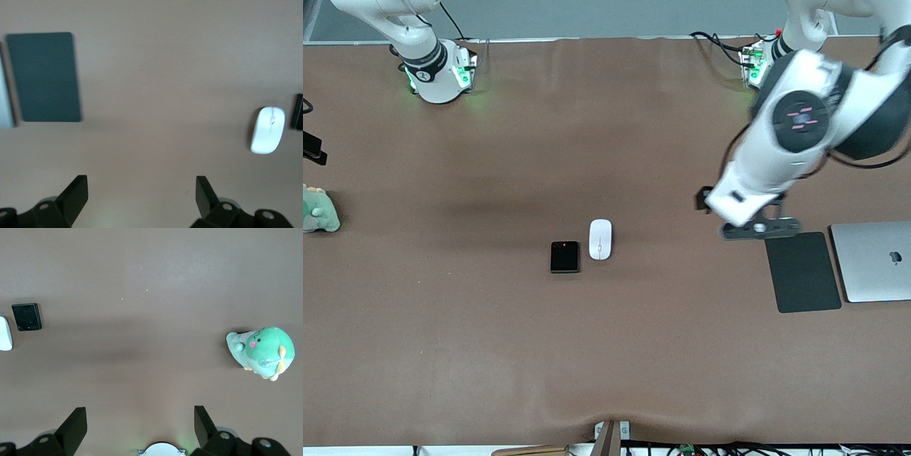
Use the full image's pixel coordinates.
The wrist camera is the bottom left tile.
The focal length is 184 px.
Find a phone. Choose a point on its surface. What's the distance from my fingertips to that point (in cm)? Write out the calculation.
Where the fingertips would meet: pixel (140, 409), depth ≈ 16.4 cm
Phone: pixel (26, 317), depth ≈ 57.0 cm
Forward = object depth − fingertip depth = 57.0 − 16.4 = 40.6 cm
Right of the fingertips ≈ -38.5 cm
Down from the fingertips ≈ -14.0 cm
Straight-line distance = √(forward² + right² + down²) = √(40.6² + (-38.5)² + (-14.0)²) = 57.7 cm
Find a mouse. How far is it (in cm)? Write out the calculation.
Pixel: (4, 333)
Edge pixels: (6, 319), (6, 350)
Apparent span = 350 − 319 = 31 px
Physical span ≈ 10.5 cm
Distance = focal length × physical span / apparent span = 184 × 10.5 / 31 = 62.3 cm
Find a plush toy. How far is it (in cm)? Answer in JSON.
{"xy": [261, 351], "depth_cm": 43.8}
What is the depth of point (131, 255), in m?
0.533
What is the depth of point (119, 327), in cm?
59.1
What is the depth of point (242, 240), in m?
0.517
